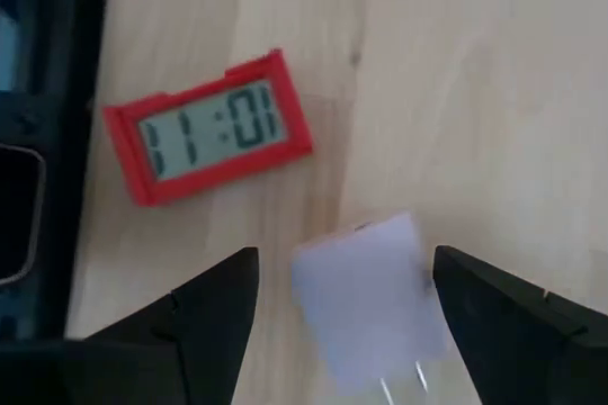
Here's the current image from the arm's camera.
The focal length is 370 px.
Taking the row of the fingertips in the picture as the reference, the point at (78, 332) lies below it.
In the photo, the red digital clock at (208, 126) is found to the left of the gripper.
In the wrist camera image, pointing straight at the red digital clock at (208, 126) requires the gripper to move up.
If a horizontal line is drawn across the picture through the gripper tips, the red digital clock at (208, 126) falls above it.
